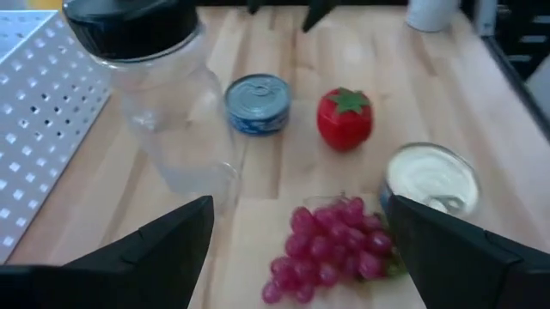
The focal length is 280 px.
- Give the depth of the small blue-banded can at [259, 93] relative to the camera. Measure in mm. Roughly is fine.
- Somewhere near 350 millimetres.
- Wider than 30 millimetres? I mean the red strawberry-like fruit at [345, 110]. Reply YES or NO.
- YES.
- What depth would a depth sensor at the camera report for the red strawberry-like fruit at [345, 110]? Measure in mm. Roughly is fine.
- Roughly 292 millimetres from the viewpoint.
